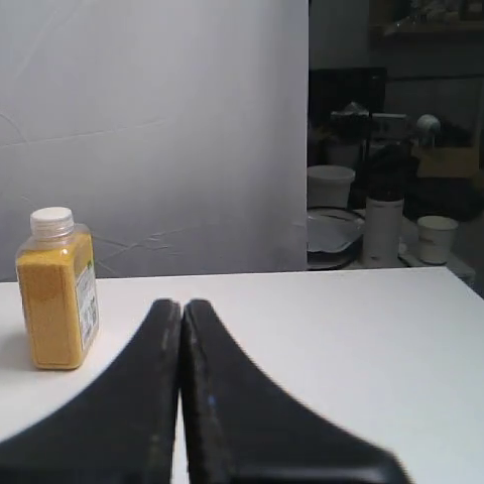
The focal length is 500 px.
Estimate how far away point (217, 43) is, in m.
0.809
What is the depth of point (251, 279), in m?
0.684
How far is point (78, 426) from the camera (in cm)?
6.3
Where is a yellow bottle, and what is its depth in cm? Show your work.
Position in the image: (56, 292)
Edge pixels: (50, 208), (64, 370)
Span in the image = sqrt((64 - 50)^2 + (370 - 208)^2) = 163 px
Physical span: about 16.6 cm
Distance from the camera = focal length * physical span / span in the image = 500 * 16.6 / 163 = 50.9 cm
